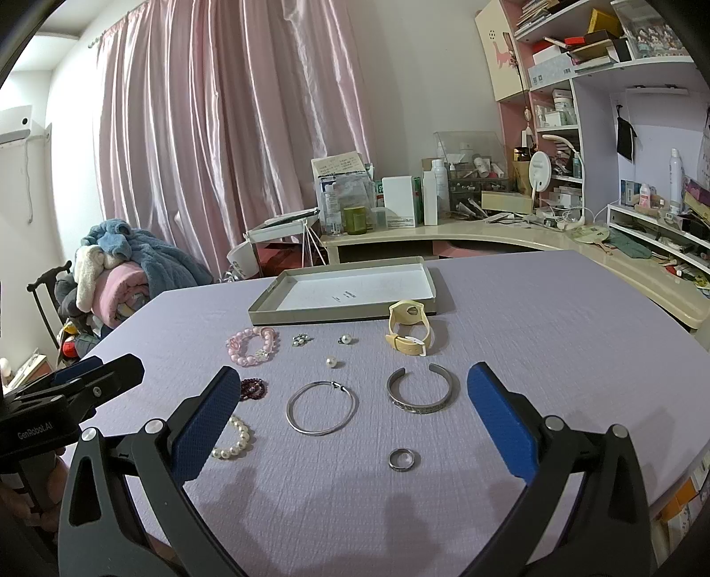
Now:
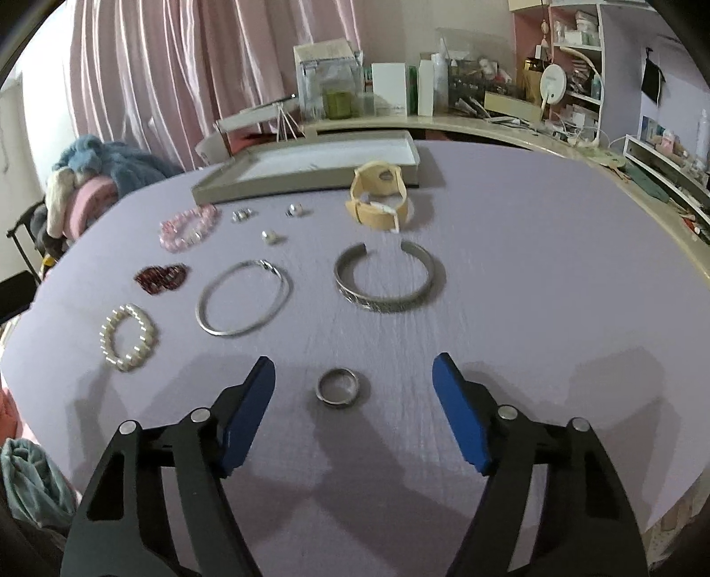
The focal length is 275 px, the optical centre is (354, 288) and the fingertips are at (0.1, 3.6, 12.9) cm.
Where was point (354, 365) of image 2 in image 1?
[409, 446]
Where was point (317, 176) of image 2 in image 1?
[357, 310]
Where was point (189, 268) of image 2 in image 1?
[266, 382]
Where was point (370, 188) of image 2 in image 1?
[401, 320]
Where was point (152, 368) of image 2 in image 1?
[256, 458]
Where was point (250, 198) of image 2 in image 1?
[302, 324]
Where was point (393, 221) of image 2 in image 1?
[422, 349]
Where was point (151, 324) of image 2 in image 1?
[245, 425]
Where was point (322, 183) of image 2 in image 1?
[362, 315]
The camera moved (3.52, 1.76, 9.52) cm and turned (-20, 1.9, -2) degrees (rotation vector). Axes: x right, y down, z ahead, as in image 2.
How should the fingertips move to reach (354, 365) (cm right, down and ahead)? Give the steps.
Match in image 1: (409, 446)
Lens distortion: too large to triangulate
Depth ≈ 13.8 cm
Right of the camera = (x − centre x) × depth ÷ focal length = (354 − 354) × 13.8 ÷ 275 = 0.0 cm
Down from the camera = (y − centre y) × depth ÷ focal length = (365 − 288) × 13.8 ÷ 275 = 3.9 cm
From the fingertips = (right, down, depth) − fingertips = (0.0, 3.9, 13.8) − (0.1, 3.6, 12.9) = (-0.1, 0.3, 0.9) cm
Between the fingers? maybe
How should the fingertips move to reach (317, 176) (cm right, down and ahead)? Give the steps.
Match in image 1: (357, 310)
Lens distortion: too large to triangulate
Depth ≈ 28.1 cm
Right of the camera ≈ -4.1 cm
Down from the camera ≈ -12.2 cm
From the fingertips = (right, down, depth) − fingertips = (-4.1, -12.2, 28.1) − (0.1, 3.6, 12.9) = (-4.2, -15.8, 15.2) cm
Between the fingers? no
